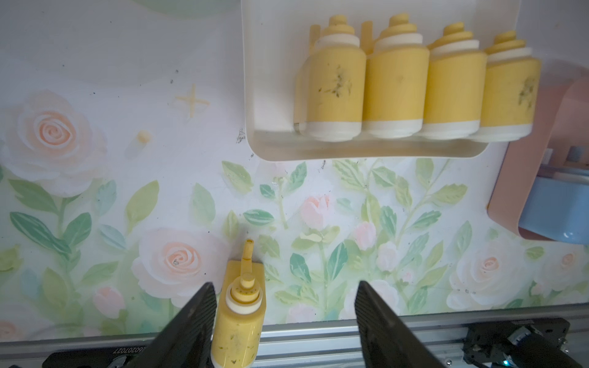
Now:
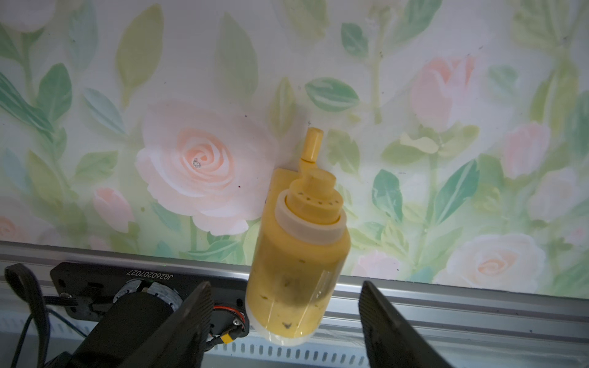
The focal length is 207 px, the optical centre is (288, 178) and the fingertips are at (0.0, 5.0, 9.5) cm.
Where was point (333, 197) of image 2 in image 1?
[253, 287]
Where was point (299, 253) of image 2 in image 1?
[237, 320]
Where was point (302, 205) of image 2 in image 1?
[237, 294]
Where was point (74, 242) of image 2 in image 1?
[68, 333]
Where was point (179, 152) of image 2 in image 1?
[164, 257]
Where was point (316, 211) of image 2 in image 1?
[245, 297]
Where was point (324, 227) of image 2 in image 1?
[249, 304]
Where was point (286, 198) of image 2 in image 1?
[231, 290]
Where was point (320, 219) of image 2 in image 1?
[247, 300]
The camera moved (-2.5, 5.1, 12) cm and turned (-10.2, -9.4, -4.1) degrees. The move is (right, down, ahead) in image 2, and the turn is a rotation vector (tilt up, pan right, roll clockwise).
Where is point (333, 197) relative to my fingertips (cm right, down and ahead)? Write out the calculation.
In image 1: (253, 287)
Lens distortion: small
With the camera's turn undone = (253, 287) rotated by (10.2, 9.4, 4.1) degrees = (283, 241)
Shift in x = 283 - 333 = -50 px
Pixels from centre = 283 - 288 = -5 px
Depth = (focal length * move right - pixels from centre * move ahead) / shift = (207 * (-2.5) - (-5) * 12) / (-50) = (-517.5 - (-60)) / (-50) = -457.5 / (-50) = 9.2 cm
Right of the camera = (x - centre x) * depth / focal length = (333 - 288) * 9.2 / 207 = 2.0 cm
Down from the camera = (y - centre y) * depth / focal length = (197 - 178) * 9.2 / 207 = 0.8 cm
From the fingertips = (right, down, depth) - fingertips = (2.0, 0.8, 9.2) - (0.0, 5.0, 9.5) = (2.0, -4.2, -0.3) cm
Is that point where the fingertips would close? no
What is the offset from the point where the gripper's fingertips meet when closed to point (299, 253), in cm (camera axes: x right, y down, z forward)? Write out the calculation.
In image 1: (237, 320)
Lens distortion: small
With the camera's turn undone = (237, 320) rotated by (10.2, 9.4, 4.1) degrees = (267, 266)
Shift in x = 267 - 299 = -32 px
Pixels from centre = 267 - 288 = -21 px
Depth = (focal length * move right - pixels from centre * move ahead) / shift = (207 * (-2.5) - (-21) * 12) / (-32) = (-517.5 - (-252)) / (-32) = -265.5 / (-32) = 8.3 cm
Right of the camera ~ 0.5 cm
Down from the camera ~ 2.8 cm
From the fingertips = (right, down, depth) - fingertips = (0.5, 2.8, 8.3) - (0.0, 5.0, 9.5) = (0.5, -2.2, -1.2) cm
Is that point where the fingertips would close? no
